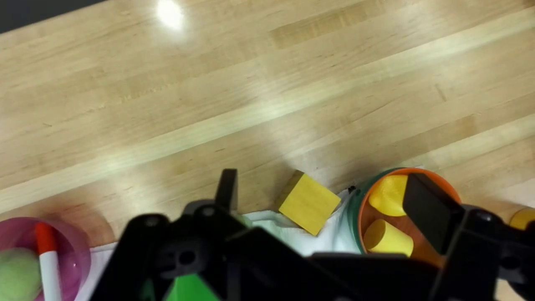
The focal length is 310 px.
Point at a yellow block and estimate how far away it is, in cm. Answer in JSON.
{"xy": [310, 203], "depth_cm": 33.9}
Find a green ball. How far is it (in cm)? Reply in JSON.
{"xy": [19, 273], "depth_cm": 31.0}
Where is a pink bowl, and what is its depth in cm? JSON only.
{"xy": [81, 255], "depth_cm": 34.8}
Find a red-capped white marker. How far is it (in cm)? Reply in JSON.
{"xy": [49, 268], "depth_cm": 31.6}
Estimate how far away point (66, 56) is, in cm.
37.1
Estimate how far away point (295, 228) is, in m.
0.357
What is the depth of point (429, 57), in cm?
40.4
